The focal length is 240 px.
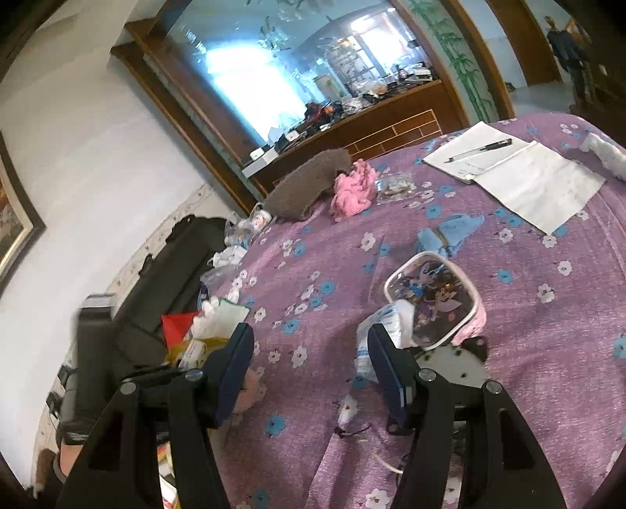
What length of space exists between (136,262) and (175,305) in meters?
0.411

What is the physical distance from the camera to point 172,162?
4.717 ft

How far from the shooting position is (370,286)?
0.263 meters

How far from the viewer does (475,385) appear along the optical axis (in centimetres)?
9.5

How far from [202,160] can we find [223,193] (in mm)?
361

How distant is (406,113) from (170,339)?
132.8cm

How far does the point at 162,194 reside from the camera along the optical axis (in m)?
1.369

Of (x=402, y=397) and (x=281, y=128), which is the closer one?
(x=402, y=397)

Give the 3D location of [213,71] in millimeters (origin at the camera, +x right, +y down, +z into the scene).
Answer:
(-667, -1330, 1160)

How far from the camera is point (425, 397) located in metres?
0.065

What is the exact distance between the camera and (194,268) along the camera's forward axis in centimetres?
125.6

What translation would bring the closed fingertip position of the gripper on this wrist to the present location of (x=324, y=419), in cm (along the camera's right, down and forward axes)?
(1.2, 10.1, 5.4)

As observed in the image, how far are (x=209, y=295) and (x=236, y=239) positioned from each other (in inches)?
13.62

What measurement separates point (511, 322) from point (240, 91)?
184.3cm

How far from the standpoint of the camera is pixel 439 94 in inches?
27.48

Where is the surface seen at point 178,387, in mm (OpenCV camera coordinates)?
(-45, 42, 66)

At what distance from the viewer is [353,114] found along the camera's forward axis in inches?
34.86

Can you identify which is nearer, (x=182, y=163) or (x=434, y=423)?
(x=434, y=423)

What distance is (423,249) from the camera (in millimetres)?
225

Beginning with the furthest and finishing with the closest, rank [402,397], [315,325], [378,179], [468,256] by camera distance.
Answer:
[378,179]
[315,325]
[468,256]
[402,397]

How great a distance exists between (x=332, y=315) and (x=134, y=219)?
1.503 m

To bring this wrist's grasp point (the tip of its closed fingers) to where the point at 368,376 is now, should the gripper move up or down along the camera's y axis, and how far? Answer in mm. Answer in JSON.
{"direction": "down", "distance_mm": 49}

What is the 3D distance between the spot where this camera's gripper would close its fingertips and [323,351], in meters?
0.126

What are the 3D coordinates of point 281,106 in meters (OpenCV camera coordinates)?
(-0.192, -1.049, 1.351)

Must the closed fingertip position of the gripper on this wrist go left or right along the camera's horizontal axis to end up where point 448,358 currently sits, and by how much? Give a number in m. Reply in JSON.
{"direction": "right", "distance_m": 0.080}

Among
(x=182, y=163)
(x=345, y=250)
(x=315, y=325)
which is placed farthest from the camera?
(x=182, y=163)
